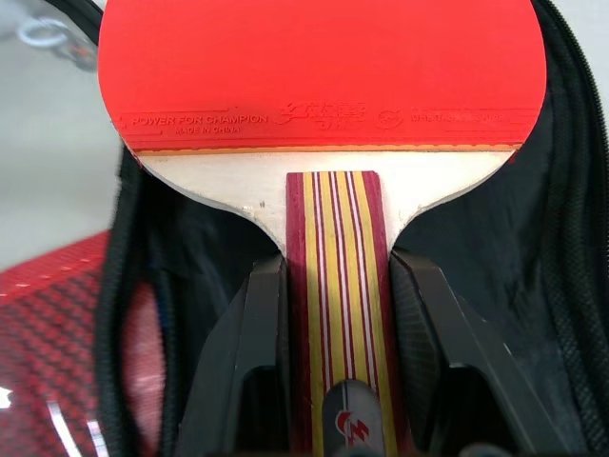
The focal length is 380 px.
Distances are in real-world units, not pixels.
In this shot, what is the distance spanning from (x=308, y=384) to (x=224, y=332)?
0.074 feet

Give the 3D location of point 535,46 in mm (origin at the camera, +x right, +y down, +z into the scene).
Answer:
(73, -57, 115)

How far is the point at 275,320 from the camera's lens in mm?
64

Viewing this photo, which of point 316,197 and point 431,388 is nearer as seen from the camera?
point 431,388

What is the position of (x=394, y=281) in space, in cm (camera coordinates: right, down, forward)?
(2.1, 1.2, 8.2)

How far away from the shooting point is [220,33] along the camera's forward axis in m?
0.108

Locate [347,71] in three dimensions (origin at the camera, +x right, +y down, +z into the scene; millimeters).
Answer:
(14, -46, 109)

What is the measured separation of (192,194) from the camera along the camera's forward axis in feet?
0.340

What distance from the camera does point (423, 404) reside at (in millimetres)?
65

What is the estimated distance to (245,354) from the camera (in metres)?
0.061

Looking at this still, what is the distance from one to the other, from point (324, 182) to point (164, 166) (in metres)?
0.045

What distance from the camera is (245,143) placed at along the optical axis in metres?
0.105

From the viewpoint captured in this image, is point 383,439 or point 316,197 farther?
point 316,197

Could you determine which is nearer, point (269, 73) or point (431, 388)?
point (431, 388)

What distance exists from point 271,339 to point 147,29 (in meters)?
0.096

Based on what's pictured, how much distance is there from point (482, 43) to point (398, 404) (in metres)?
0.107

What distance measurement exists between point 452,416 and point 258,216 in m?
0.063

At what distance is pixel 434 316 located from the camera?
64 millimetres

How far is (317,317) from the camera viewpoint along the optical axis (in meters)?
0.078

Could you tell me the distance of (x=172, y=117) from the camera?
104 millimetres

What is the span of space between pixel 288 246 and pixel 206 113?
46 millimetres
